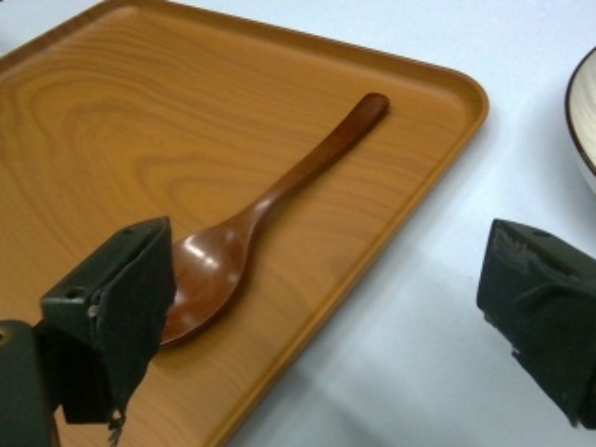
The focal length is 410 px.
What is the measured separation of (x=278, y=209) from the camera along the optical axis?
0.196m

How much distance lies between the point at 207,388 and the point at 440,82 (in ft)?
0.652

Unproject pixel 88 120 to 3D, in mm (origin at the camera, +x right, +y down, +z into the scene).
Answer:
(-147, -72, 278)

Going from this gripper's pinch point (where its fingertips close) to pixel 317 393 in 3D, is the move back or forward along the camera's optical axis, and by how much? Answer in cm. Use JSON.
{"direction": "forward", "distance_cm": 3.0}

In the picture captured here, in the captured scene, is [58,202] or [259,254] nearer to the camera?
[259,254]

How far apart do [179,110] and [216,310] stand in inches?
6.26

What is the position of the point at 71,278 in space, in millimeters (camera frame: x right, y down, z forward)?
(-38, 9, 67)

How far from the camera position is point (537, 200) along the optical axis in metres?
0.179

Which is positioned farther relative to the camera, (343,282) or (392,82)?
(392,82)

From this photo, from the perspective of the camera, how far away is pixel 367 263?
16.0cm

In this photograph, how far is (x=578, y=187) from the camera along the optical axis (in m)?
0.180

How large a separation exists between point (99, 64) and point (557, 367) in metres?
0.365

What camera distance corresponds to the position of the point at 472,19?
0.280 metres

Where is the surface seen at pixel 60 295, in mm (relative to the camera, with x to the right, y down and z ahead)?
(-37, 11, 62)

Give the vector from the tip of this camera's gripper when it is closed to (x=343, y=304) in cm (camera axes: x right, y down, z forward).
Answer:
(1.3, 2.6, 5.0)

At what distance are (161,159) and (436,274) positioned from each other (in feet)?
0.543

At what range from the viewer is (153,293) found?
0.267 ft

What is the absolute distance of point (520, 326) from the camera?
8.3 cm

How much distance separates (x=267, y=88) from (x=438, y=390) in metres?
0.204

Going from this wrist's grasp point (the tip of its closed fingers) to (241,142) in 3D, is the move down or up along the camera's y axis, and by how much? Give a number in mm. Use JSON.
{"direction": "up", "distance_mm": 53}

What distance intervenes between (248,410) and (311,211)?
9.3 centimetres

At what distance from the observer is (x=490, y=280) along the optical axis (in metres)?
0.092

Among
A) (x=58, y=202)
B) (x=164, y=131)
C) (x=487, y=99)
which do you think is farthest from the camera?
(x=164, y=131)

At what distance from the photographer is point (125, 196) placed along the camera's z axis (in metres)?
0.221

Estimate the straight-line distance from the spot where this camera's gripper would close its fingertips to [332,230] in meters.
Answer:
0.072

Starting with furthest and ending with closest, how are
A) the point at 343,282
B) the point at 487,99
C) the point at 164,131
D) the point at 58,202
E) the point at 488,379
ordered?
1. the point at 164,131
2. the point at 58,202
3. the point at 487,99
4. the point at 343,282
5. the point at 488,379

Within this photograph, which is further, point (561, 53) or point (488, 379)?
point (561, 53)
